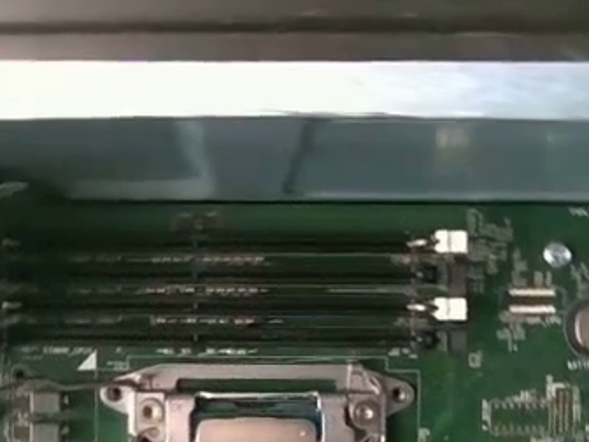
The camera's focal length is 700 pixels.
<question>How far is the spot at (81, 348) from where the picture was taken?</question>
<answer>About 22.2 centimeters</answer>
<question>Is the spot at (470, 321) in front of the spot at (28, 155), as seen from the camera?</question>
<answer>No</answer>
<question>What is the distance between the camera and the spot at (48, 34)?</question>
<answer>About 8.2 centimeters</answer>
<question>Depth estimate for the spot at (567, 367), please.</question>
<answer>About 23.5 centimeters</answer>
<question>How far is the spot at (262, 221) from where the picture was taken?</question>
<answer>About 23.0 centimeters</answer>
<question>How far from the camera would you say the spot at (193, 49) is?</question>
<answer>About 8.3 centimeters</answer>
